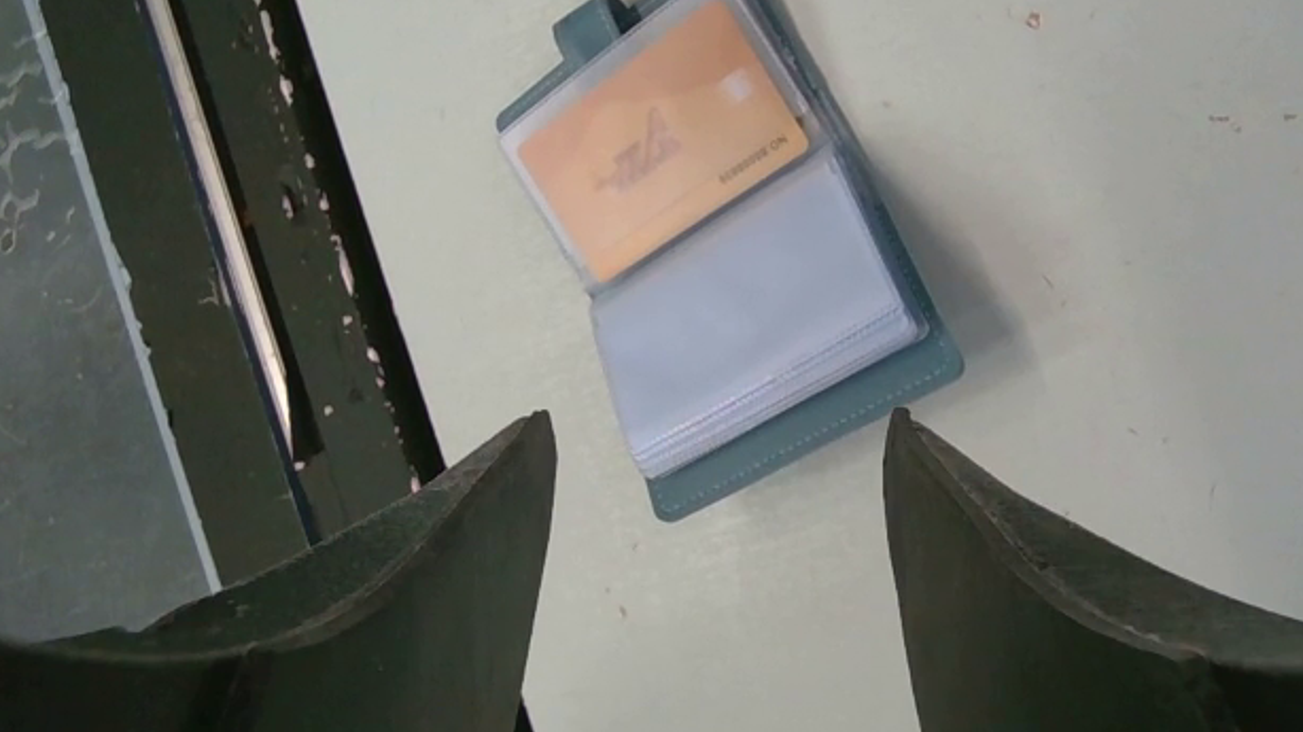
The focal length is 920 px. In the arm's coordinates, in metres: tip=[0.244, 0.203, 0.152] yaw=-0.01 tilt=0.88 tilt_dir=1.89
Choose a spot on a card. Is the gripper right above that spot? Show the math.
Card: at (675, 132)
Going straight down, the gripper lands at: (861, 367)
Error right in the picture ≈ -0.066 m
Error up in the picture ≈ 0.069 m
Picture right, in the arm's axes = (cos(yaw), sin(yaw)) = (cos(-0.01), sin(-0.01)) = (1.000, -0.010)
Picture up, in the arm's axes = (-sin(yaw), cos(yaw)) = (0.010, 1.000)
Move = error right · picture right + error up · picture up = -0.066 · (1.000, -0.010) + 0.069 · (0.010, 1.000) = (-0.065, 0.070) m
Target = tip + move = (0.244, 0.203) + (-0.065, 0.070) = (0.179, 0.273) m
Length of the move = √((-0.065)² + 0.070²) = 0.096 m
Lined up (within 0.02 m)? 0.096 ≥ 0.02, so no
